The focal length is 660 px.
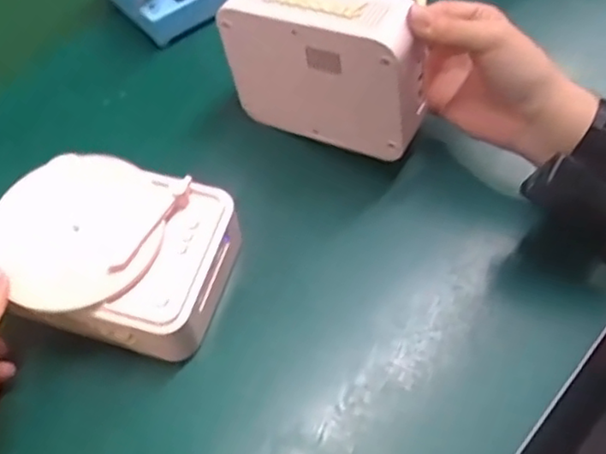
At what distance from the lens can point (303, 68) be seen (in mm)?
408

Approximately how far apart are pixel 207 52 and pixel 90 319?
0.918ft

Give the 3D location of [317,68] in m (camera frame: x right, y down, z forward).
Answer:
(0.009, -0.097, 0.401)

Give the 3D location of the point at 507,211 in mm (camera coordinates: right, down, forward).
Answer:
(140, -11, 449)

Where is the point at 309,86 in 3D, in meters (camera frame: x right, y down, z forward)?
(0.004, -0.090, 0.417)

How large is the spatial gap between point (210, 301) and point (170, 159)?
0.320 meters

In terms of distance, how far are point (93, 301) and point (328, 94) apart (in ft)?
0.623

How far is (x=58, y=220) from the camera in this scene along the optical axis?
378 millimetres

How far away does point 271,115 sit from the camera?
458 millimetres

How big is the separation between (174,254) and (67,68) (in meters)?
0.329

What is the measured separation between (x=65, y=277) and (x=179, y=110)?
289 millimetres

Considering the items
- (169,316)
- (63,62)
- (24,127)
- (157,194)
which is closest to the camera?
(169,316)

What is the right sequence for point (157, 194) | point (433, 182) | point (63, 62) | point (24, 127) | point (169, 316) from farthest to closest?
point (24, 127), point (63, 62), point (433, 182), point (157, 194), point (169, 316)

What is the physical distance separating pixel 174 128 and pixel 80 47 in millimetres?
112

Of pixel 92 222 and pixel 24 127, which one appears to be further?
pixel 24 127

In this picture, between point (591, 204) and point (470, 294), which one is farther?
point (470, 294)

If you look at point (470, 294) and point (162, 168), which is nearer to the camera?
point (470, 294)

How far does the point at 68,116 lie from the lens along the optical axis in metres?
0.654

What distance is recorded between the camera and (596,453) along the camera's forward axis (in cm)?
49.9

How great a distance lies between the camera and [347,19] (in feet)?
1.226

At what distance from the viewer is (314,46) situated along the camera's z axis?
1.272 ft

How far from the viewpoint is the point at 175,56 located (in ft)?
1.855

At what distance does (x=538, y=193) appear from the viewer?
1.196 ft
